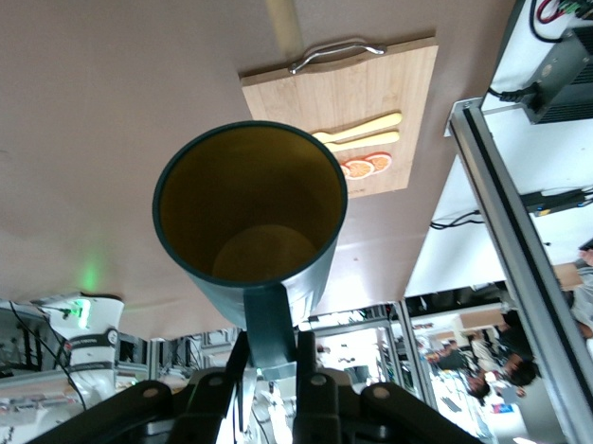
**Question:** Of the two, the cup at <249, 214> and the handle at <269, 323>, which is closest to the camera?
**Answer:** The handle is closer.

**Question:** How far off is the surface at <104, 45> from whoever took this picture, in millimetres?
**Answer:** Approximately 395 millimetres.

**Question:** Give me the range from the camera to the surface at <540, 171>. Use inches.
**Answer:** Around 30.4 inches.

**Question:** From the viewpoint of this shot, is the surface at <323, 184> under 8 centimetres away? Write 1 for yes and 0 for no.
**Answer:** 0

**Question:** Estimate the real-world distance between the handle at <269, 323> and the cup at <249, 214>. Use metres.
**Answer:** I'd say 0.096 metres.

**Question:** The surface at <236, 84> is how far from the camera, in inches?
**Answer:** It's 18.2 inches away.

